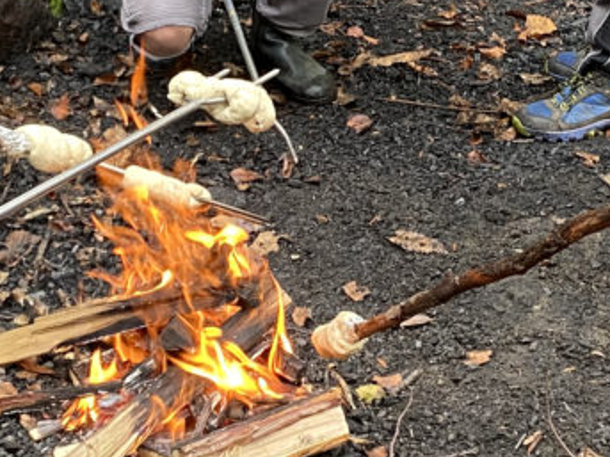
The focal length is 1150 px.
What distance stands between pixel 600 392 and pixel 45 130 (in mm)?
1814

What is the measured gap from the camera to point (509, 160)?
15.3 ft

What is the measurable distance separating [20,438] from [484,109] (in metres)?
2.64

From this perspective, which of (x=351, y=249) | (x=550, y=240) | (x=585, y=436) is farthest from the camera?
(x=351, y=249)

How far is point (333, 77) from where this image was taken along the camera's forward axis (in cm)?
531

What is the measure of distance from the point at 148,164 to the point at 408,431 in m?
1.66

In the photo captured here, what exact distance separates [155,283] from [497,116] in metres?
2.06

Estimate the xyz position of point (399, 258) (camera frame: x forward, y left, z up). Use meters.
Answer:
(4.08, -0.34, -0.11)

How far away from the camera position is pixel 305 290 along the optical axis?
3912 mm

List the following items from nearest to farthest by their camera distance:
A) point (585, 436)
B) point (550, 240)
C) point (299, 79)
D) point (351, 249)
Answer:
point (550, 240) < point (585, 436) < point (351, 249) < point (299, 79)

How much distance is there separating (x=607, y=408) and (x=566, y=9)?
3.03m

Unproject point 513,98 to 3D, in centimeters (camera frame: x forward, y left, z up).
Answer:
(515, -93, 58)

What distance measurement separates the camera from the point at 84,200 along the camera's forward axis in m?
4.38

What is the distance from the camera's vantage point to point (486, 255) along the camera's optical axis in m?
4.08

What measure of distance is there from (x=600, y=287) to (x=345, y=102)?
5.50 ft

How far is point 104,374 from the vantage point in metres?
3.45

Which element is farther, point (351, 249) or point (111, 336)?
point (351, 249)

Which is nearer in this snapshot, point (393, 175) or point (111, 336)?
point (111, 336)

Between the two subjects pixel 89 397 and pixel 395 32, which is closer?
pixel 89 397

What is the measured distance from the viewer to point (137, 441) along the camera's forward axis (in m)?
3.14

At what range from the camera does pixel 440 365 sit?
3564 millimetres

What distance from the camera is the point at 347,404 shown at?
341 cm

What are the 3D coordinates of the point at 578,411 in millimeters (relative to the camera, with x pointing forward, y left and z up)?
(3315, -809, -540)
